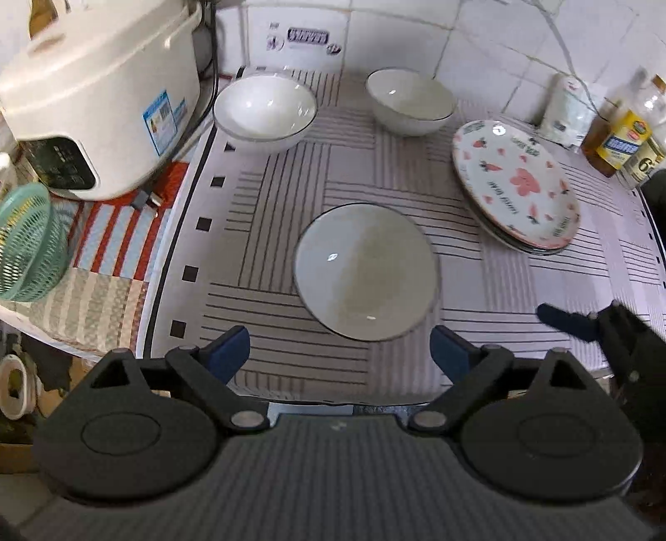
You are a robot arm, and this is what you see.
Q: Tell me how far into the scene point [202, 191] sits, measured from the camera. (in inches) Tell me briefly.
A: In camera coordinates, point [202, 191] has a depth of 12.7 in.
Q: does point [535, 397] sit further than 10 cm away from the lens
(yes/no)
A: no
